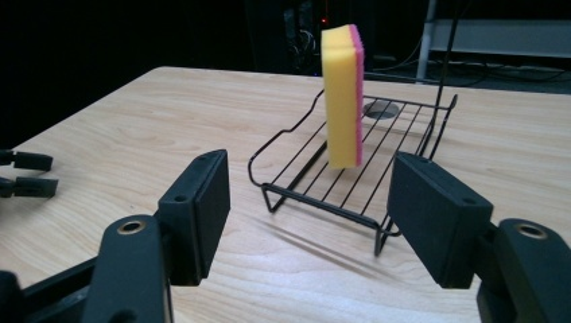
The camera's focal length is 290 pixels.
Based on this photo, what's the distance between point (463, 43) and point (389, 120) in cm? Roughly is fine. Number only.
128
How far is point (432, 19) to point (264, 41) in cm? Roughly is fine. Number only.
80
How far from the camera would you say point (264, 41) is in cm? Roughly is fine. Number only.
153
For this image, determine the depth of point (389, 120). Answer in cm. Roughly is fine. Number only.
38
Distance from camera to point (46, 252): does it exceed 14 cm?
Yes
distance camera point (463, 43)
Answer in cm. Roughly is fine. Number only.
134
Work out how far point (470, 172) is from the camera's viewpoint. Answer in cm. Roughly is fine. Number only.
29
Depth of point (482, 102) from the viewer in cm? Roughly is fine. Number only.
38
